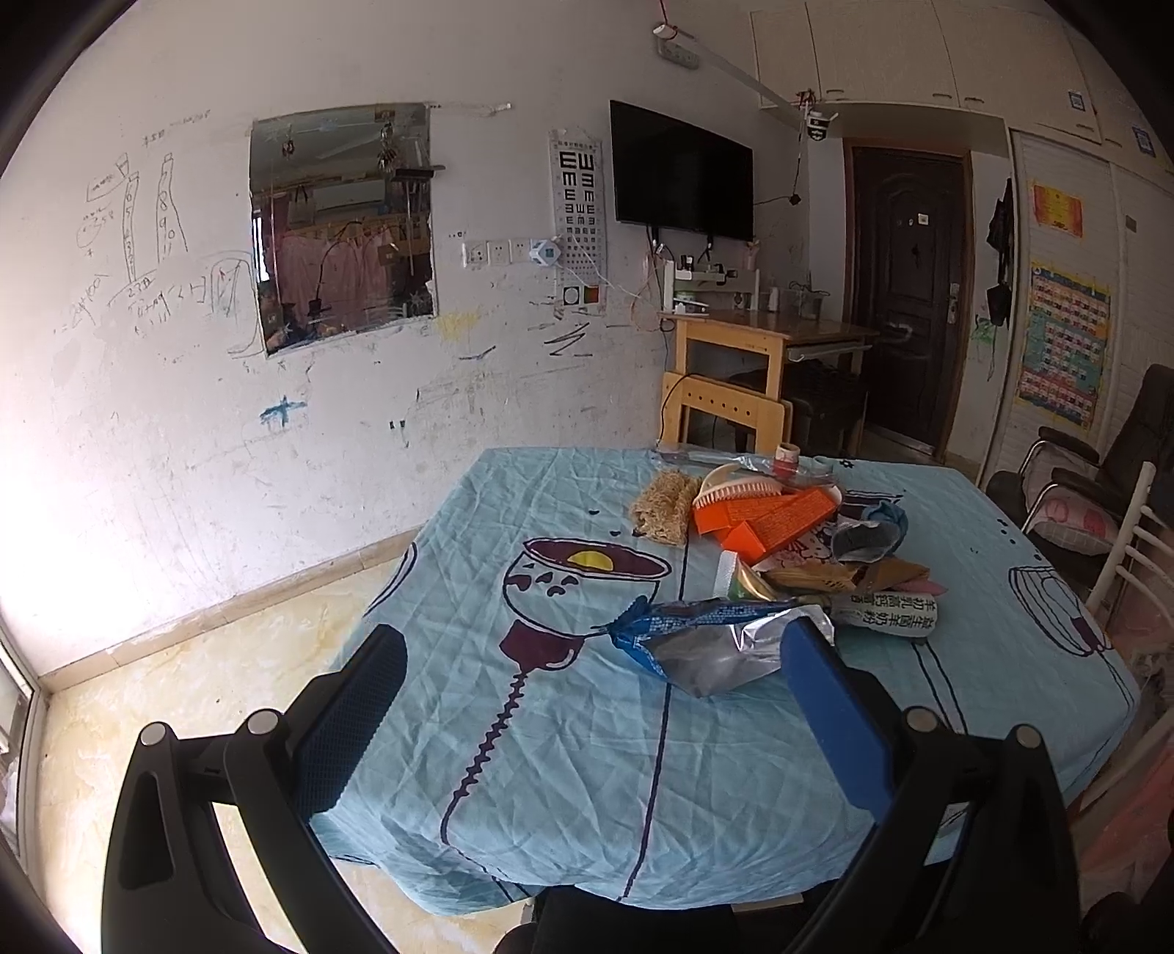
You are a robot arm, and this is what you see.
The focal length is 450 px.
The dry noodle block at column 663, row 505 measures 1.7in across.
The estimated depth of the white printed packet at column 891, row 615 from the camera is 8.6in.
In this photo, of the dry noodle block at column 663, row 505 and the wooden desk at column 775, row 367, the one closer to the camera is the dry noodle block.
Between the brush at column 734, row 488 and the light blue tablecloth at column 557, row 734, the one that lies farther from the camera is the brush.
